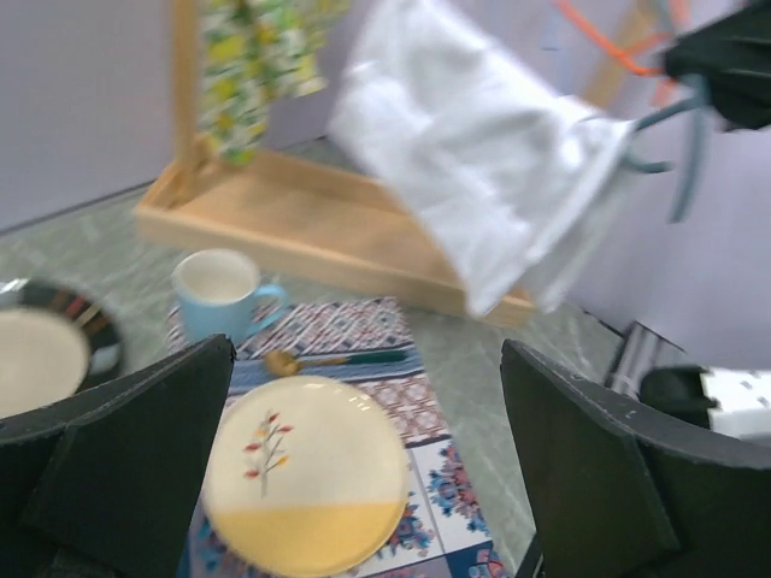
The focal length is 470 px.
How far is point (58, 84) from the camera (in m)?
0.560
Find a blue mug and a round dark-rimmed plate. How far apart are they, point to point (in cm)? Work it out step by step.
Blue mug: pixel (215, 282), depth ≈ 53.4 cm
Round dark-rimmed plate: pixel (60, 342), depth ≈ 50.1 cm
Offset in the image plane ≈ 16.8 cm
Depth offset = 53.4 − 50.1 = 3.3 cm
Distance = √(offset in the image plane² + depth offset²) = √(16.8² + 3.3²) = 17.1 cm
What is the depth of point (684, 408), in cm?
49.0
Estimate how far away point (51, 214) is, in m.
0.642
